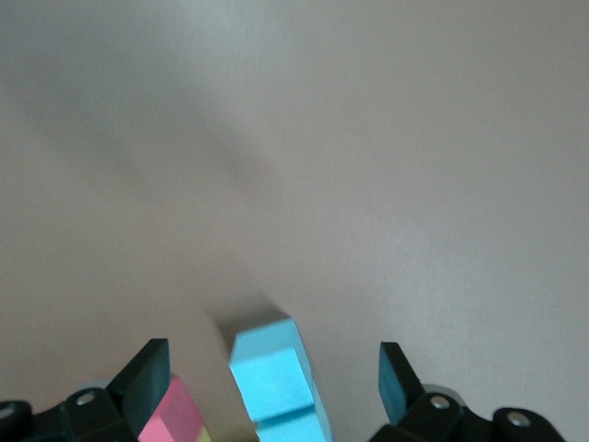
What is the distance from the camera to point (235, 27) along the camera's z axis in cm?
31.6

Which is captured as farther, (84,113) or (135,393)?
(84,113)

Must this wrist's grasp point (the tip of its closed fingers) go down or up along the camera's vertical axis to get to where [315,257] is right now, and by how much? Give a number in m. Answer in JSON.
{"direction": "up", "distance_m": 0.030}

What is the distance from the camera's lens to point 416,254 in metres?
0.358

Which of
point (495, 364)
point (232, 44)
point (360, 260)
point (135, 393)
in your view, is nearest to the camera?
point (135, 393)

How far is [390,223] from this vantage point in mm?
352

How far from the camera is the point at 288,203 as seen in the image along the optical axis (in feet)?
1.133

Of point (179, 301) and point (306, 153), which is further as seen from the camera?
point (179, 301)

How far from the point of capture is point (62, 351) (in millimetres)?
366

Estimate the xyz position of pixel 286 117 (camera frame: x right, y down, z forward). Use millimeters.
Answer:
(-10, -100, 331)

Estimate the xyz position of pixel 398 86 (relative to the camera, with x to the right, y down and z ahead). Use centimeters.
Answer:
(9.4, -12.8, 32.9)

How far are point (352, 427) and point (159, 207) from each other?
0.313 meters

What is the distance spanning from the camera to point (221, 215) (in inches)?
13.60

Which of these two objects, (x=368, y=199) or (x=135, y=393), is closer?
(x=135, y=393)

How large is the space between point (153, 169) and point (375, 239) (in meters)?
0.225

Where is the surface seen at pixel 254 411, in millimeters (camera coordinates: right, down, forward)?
(-38, 166, 317)

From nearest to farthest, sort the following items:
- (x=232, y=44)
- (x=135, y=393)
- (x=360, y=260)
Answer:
(x=135, y=393) < (x=232, y=44) < (x=360, y=260)

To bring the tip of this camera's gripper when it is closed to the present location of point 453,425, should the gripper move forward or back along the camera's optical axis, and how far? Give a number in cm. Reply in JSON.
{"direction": "back", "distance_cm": 6.9}

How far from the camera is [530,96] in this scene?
1.092ft

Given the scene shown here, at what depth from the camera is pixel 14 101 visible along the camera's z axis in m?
0.322

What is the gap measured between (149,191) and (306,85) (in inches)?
6.99

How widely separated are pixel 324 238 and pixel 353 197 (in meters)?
0.049

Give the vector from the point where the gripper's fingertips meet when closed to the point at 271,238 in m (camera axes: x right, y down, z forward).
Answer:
(-0.015, -0.049, 0.187)

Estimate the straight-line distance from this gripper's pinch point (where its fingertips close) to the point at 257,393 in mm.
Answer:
175

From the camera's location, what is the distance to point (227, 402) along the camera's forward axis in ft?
1.254

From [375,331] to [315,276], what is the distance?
0.088m

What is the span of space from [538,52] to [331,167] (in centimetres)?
21.7
